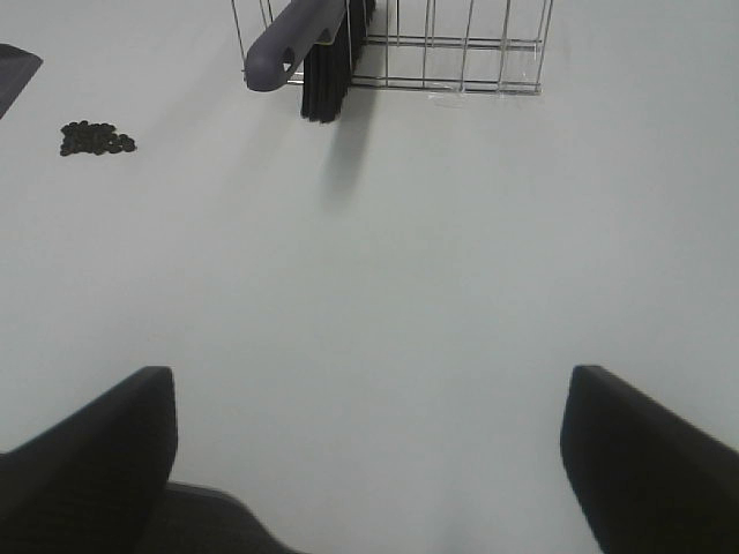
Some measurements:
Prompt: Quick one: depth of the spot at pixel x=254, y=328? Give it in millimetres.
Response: 405 millimetres

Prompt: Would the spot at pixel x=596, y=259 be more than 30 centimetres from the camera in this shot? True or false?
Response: True

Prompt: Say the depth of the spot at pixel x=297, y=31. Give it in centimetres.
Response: 41 centimetres

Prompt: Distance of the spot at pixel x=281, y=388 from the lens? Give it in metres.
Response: 0.38 metres

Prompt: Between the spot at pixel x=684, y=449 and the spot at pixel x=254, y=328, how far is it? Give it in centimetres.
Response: 34 centimetres

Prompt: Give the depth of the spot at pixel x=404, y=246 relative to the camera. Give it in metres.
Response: 0.45 metres

